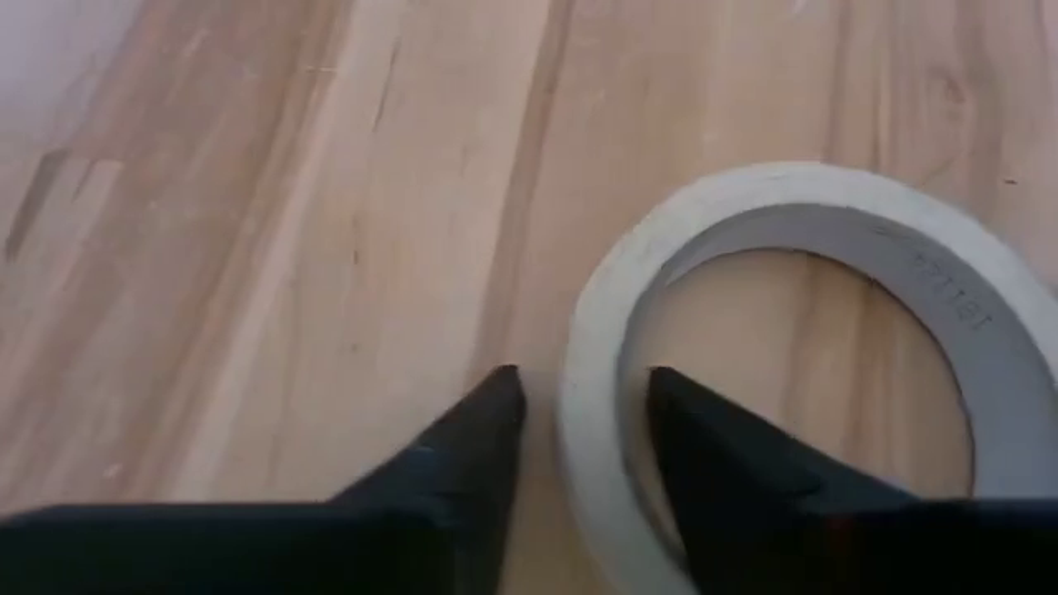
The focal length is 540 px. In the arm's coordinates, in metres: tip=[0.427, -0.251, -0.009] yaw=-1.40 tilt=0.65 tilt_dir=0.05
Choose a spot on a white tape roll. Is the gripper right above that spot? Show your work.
White tape roll: at (795, 200)
Going straight down, the gripper lands at: (583, 396)
Offset right in the image ≈ 0.037 m
Offset up in the image ≈ 0.034 m
Image right, in the arm's axes = (cos(yaw), sin(yaw)) = (cos(-1.40), sin(-1.40)) = (0.170, -0.985)
Image up, in the arm's axes = (-sin(yaw), cos(yaw)) = (0.985, 0.170)
Move = offset right × image right + offset up × image up = 0.037 × (0.170, -0.985) + 0.034 × (0.985, 0.170) = (0.040, -0.031) m
Target = tip + move = (0.427, -0.251) + (0.040, -0.031) = (0.467, -0.282) m
Length of the move = √(0.040² + (-0.031)²) = 0.051 m
Lined up (within 0.02 m)? 0.051 ≥ 0.02, so no
